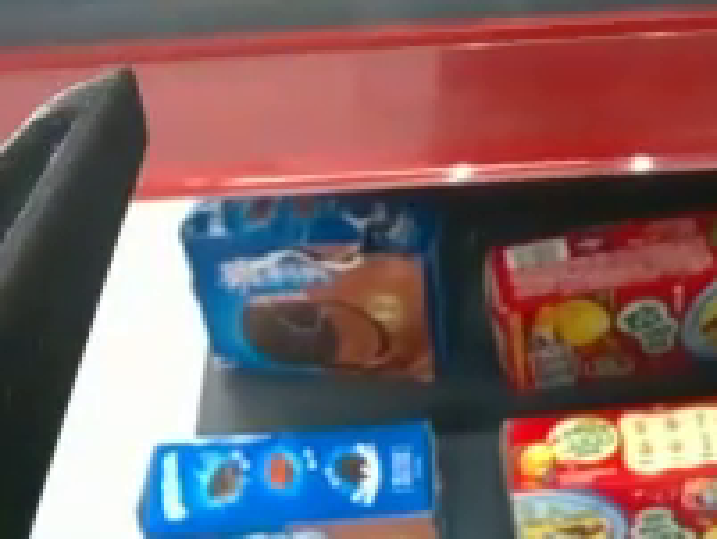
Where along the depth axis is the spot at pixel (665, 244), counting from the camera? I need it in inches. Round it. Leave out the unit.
22

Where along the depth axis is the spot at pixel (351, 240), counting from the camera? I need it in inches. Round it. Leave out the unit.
23

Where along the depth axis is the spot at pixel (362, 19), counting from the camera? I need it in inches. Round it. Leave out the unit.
10

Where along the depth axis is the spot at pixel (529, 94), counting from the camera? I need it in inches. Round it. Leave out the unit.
10

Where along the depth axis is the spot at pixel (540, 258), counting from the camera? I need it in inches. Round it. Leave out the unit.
22

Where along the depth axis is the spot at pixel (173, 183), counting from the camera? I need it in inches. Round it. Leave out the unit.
11

